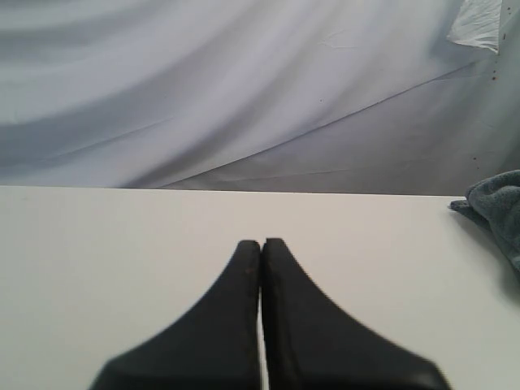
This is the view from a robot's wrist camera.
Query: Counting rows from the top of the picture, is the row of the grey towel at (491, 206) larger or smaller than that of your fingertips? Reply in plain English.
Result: The row number is smaller for the grey towel at (491, 206).
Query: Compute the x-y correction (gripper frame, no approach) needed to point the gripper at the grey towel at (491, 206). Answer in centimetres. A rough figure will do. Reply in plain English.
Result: The alignment correction needed for the grey towel at (491, 206) in the gripper frame is 20 cm to the right and 7 cm down.
